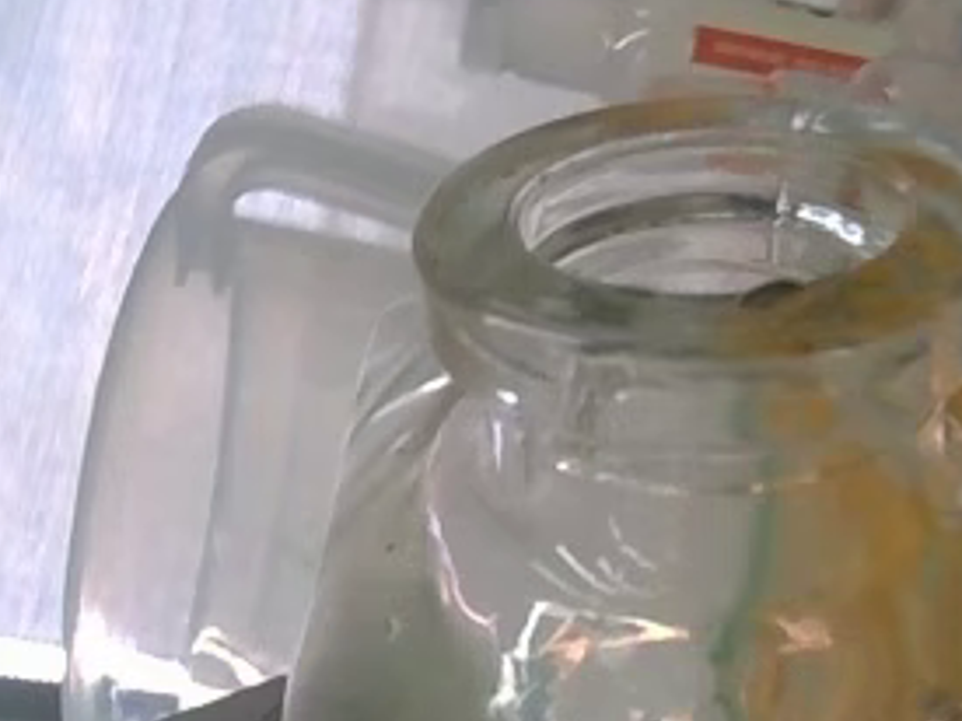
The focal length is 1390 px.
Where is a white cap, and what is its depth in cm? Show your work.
Position in the image: (547, 33)
Edges: (467, 18), (608, 44)
Apparent size = √((608 − 467)² + (44 − 18)²) = 143 px
Real size ≈ 5.7 cm
Depth = focal length × real size ÷ apparent size = 1390 × 5.7 ÷ 143 = 55.4 cm
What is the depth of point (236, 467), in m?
0.345
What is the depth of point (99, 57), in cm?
76.7
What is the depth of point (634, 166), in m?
0.095
